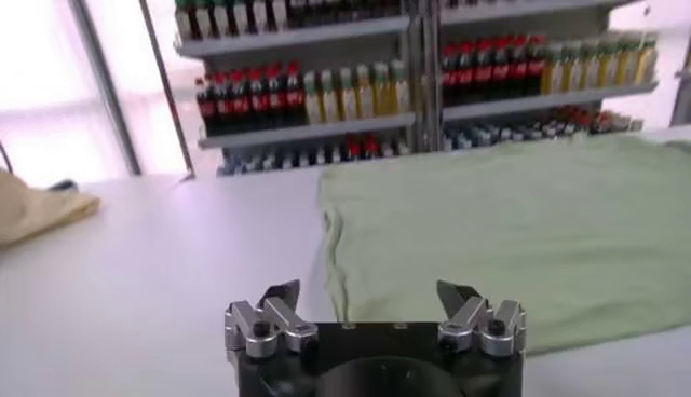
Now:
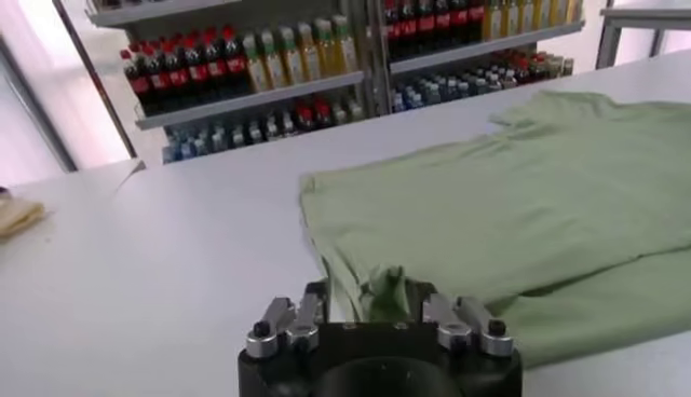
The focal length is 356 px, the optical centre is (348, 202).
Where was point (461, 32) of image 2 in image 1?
[519, 85]
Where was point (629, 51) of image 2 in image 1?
out of view
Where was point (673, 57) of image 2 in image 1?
out of view
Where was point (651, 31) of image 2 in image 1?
out of view
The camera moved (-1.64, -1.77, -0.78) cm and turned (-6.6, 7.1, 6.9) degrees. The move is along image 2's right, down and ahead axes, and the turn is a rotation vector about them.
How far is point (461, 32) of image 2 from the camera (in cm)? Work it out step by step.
Same point in image 1: (519, 85)
Lens distortion: small
Without the rotation = (519, 85) rotated by (6.6, -7.1, -6.9) degrees = (457, 27)
Shift in y = 27 − 32 = -5 px, too small to triangulate
Estimated depth ≈ 145.1 cm
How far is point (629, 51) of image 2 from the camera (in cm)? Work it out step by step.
Same point in image 1: out of view, so can't triangulate
Estimated depth ≈ 221.7 cm
